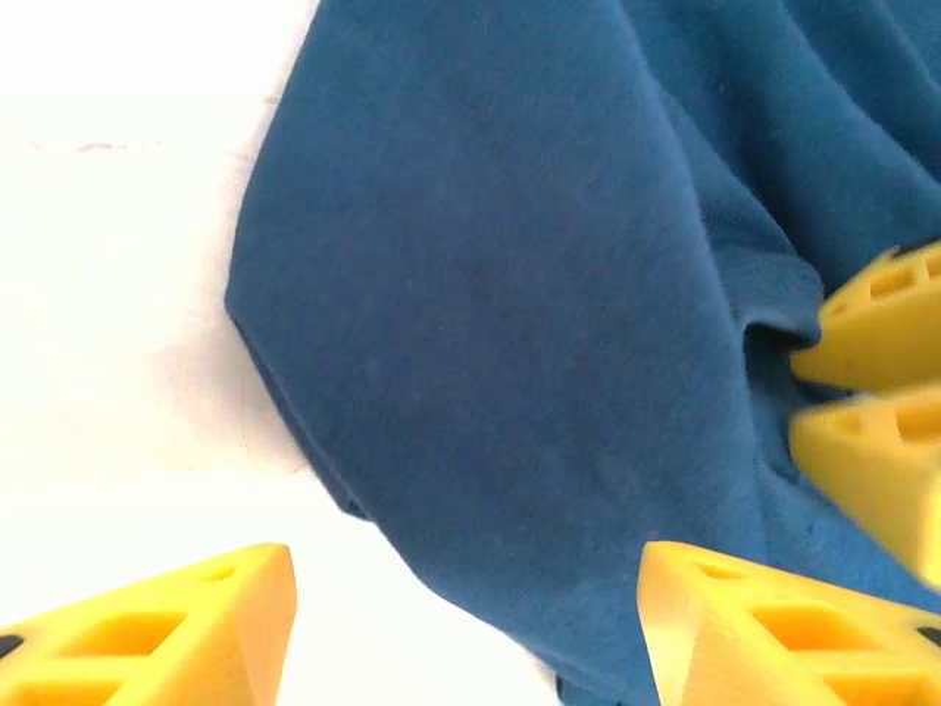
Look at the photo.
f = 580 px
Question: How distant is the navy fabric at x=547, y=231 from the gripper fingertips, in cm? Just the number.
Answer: 7.5

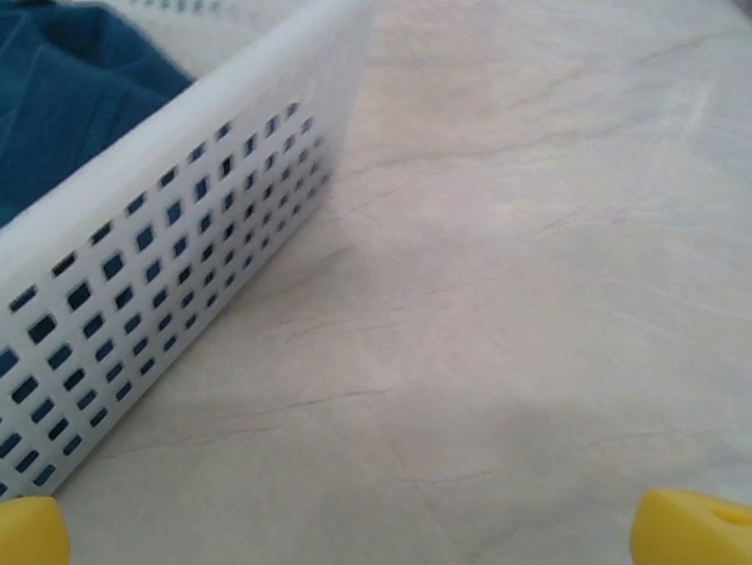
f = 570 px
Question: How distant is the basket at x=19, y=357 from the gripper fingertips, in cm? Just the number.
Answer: 8.1

